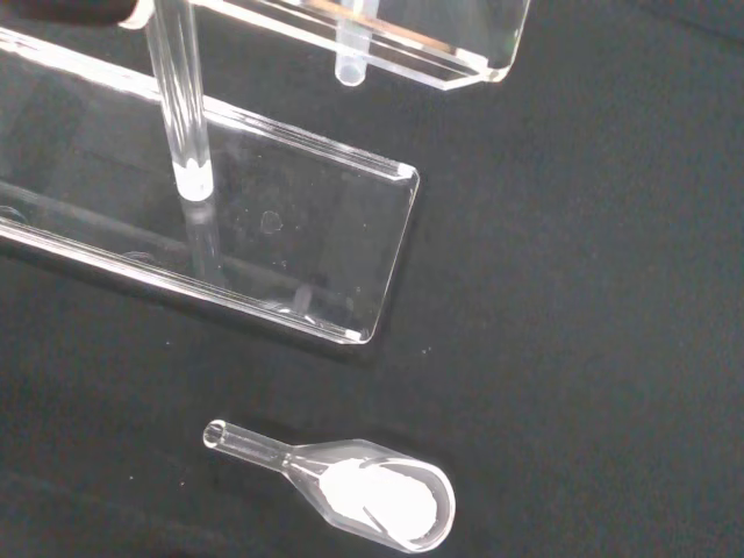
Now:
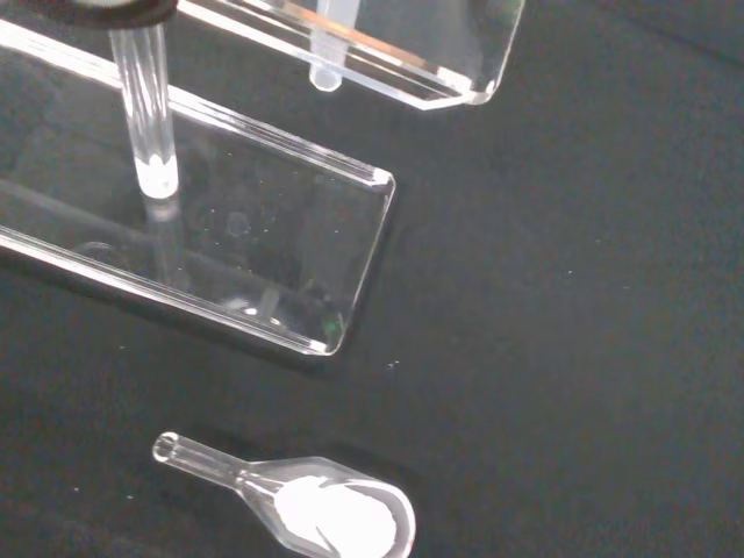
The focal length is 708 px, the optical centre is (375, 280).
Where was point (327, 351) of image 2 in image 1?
[361, 340]
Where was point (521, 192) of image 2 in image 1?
[542, 180]
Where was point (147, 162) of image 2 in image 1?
[184, 165]
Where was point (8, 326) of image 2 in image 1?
[61, 326]
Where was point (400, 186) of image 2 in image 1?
[424, 180]
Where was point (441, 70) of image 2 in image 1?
[459, 51]
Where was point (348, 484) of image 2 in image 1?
[387, 463]
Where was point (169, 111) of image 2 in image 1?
[203, 117]
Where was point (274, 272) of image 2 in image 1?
[308, 267]
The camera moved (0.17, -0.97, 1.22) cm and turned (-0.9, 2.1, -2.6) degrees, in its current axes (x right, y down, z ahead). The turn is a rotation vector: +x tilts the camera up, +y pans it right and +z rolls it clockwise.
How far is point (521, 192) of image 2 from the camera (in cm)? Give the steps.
Same point in image 1: (542, 180)
Lens distortion: small
Corrected for the turn = (542, 180) rotated by (0.9, -2.1, 2.6) degrees = (520, 177)
Shift in y = 177 - 192 = -15 px
Pixels from centre = 177 - 280 = -103 px
Depth = (focal length · move down - pixels from centre · move ahead) / shift = (708 · (-0.97) - (-103) · 1.22) / (-15) = (-686.76 - (-125.66)) / (-15) = -561.1 / (-15) = 37.4 cm
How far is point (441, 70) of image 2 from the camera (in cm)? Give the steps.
Same point in image 1: (459, 51)
Lens distortion: small
Corrected for the turn = (459, 51) rotated by (0.9, -2.1, 2.6) degrees = (444, 43)
Shift in y = 43 - 70 = -27 px
Pixels from centre = 43 - 280 = -237 px
Depth = (focal length · move down - pixels from centre · move ahead) / shift = (708 · (-0.97) - (-237) · 1.22) / (-27) = (-686.76 - (-289.14)) / (-27) = -397.62 / (-27) = 14.7 cm
